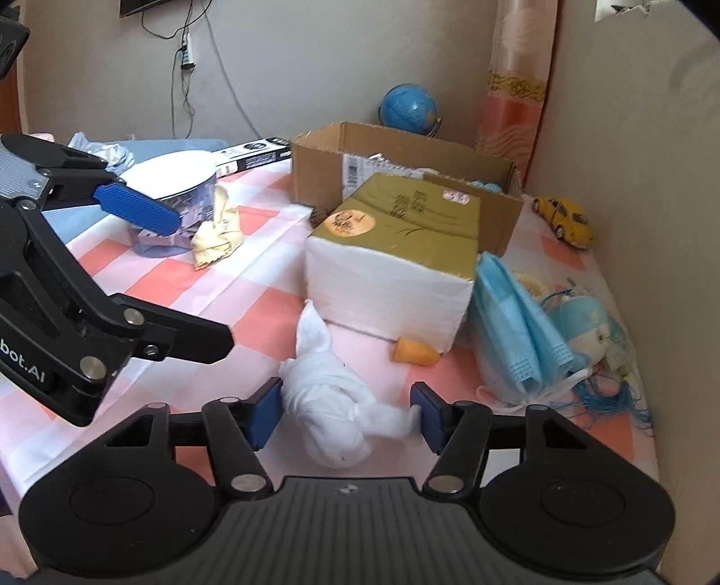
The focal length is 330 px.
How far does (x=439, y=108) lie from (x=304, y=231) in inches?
43.01

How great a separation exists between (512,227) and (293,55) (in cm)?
130.9

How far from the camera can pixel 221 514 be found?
46mm

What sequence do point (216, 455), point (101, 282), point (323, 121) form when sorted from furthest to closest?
1. point (323, 121)
2. point (101, 282)
3. point (216, 455)

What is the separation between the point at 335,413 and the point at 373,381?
2.80 inches

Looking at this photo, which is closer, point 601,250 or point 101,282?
point 101,282

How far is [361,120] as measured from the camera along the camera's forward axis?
1.192 m

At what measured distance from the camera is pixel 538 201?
0.400 meters

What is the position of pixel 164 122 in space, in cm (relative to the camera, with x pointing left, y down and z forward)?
(100.9, -101.5, 140.7)

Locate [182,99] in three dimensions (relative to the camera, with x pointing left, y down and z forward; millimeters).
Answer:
(852, -1066, 1299)

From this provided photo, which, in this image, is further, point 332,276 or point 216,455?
point 332,276

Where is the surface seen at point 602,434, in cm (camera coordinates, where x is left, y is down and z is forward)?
(-15.9, 7.9, 15.6)

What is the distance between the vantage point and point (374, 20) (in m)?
0.905

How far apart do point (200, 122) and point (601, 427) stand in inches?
71.91

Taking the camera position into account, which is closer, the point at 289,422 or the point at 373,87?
the point at 289,422

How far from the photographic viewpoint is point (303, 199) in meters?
0.337

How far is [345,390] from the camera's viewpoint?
12.4cm

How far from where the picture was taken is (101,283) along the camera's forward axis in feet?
0.770

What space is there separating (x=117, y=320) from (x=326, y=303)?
140 mm

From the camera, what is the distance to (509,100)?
25.52 inches

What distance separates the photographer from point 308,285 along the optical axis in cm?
20.5

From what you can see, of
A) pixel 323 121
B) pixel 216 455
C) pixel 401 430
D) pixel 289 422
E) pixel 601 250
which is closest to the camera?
pixel 216 455

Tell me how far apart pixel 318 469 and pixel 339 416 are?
0.150 feet
